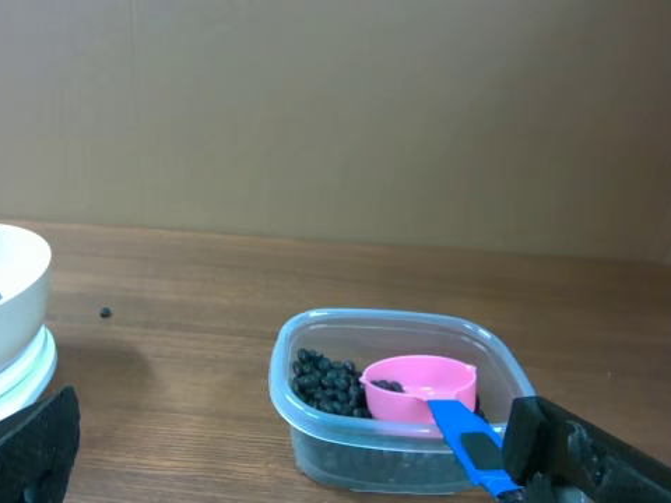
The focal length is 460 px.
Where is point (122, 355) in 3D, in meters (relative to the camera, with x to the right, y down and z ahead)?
(-0.184, 0.090, 0.378)

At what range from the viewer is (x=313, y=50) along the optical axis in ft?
1.762

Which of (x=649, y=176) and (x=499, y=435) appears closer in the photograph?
(x=499, y=435)

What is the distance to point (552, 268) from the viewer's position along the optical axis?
2.069 ft

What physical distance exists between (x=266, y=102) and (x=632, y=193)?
0.503 meters

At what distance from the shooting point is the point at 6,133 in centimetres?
55.7

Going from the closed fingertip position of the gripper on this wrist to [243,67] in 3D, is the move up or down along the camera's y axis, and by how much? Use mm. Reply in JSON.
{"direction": "up", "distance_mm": 257}

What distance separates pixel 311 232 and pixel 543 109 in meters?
0.334

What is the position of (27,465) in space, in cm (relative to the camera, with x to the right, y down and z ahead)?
(-5.3, 3.7, 7.4)

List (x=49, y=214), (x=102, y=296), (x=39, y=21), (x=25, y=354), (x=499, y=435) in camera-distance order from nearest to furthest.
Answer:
(x=499, y=435) < (x=25, y=354) < (x=102, y=296) < (x=39, y=21) < (x=49, y=214)

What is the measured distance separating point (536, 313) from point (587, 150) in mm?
243

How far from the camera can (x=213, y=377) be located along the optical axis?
367mm

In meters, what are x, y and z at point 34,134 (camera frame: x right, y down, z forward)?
(-0.394, -0.153, 0.560)

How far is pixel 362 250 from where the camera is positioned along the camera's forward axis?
2.032 feet

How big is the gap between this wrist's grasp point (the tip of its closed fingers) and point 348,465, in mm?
197

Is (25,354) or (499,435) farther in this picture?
(25,354)

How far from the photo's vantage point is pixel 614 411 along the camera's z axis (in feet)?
1.270

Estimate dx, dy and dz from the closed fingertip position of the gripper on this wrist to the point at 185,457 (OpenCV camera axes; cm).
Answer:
(-9.3, 10.3, 20.0)

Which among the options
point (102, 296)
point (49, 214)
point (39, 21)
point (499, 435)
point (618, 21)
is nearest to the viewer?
point (499, 435)

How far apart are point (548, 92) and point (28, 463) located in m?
0.634

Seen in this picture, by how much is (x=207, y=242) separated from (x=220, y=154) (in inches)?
4.63

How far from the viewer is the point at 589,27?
21.43 inches

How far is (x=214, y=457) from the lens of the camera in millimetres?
298

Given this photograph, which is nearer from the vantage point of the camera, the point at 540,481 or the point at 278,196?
the point at 540,481

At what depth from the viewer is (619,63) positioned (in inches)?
22.22

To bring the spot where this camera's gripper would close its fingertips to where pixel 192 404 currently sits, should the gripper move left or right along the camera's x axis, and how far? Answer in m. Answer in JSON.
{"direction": "left", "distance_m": 0.102}
